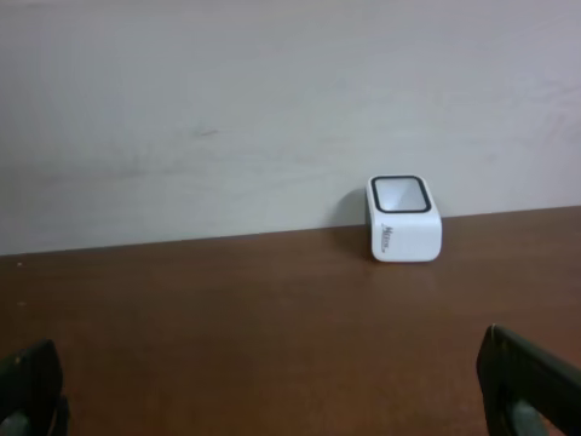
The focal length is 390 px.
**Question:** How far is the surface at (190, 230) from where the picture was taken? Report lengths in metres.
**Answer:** 0.631 metres

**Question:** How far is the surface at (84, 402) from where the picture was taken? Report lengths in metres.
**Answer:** 0.332 metres

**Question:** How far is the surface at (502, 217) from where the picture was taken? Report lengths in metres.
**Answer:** 0.678 metres

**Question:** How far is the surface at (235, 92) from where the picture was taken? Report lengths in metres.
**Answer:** 0.564 metres

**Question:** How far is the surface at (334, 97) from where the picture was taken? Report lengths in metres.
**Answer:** 0.585 metres

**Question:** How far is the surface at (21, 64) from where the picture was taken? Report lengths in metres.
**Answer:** 0.512 metres

